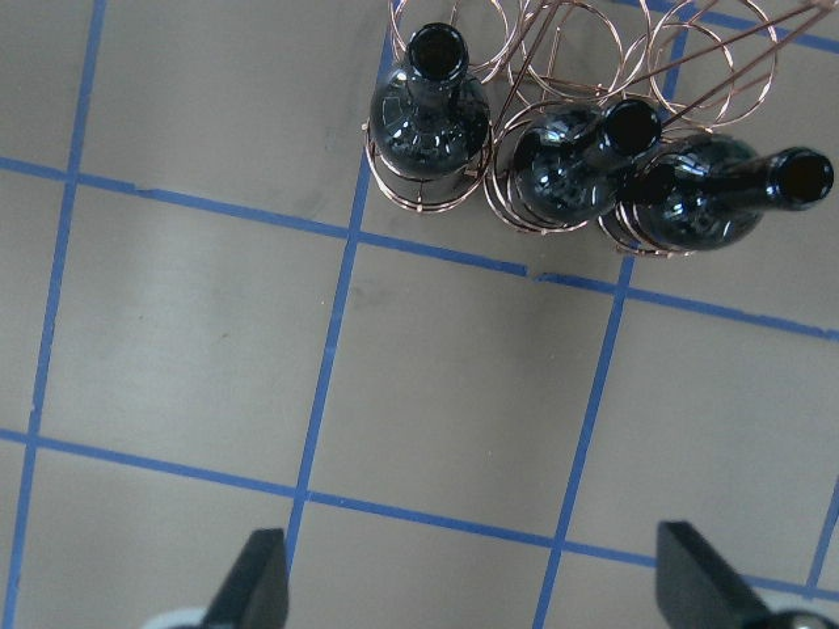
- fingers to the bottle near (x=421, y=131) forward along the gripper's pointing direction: 189 millimetres
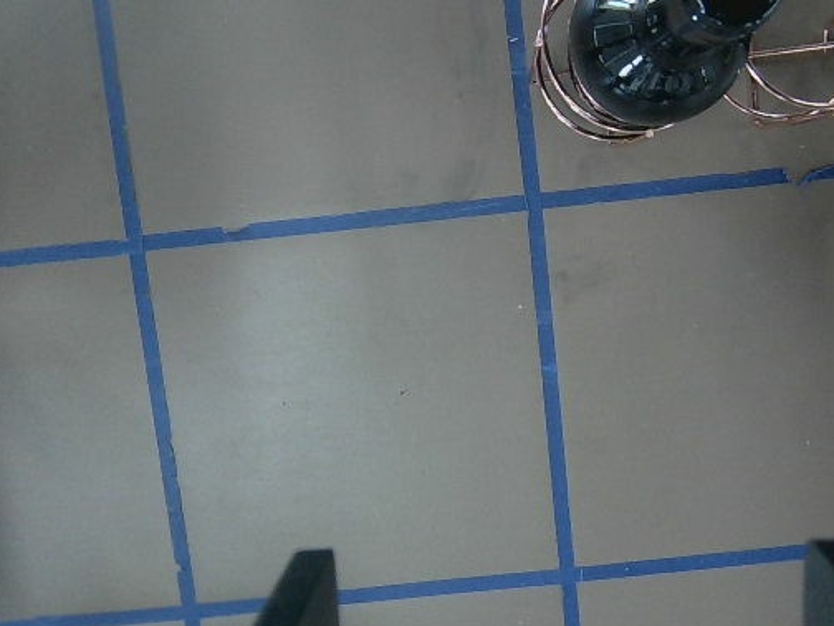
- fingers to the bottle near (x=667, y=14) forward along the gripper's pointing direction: 102 millimetres
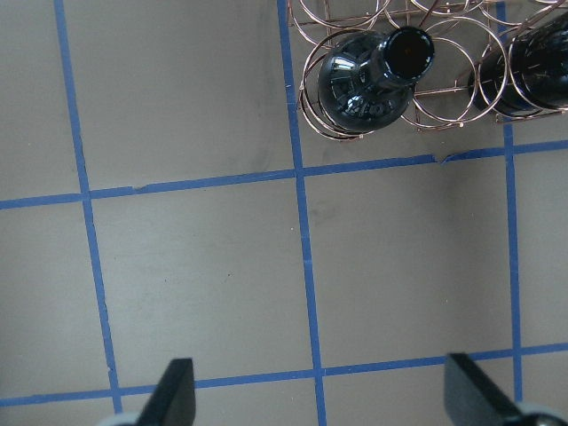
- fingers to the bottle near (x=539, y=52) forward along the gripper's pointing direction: 170 millimetres
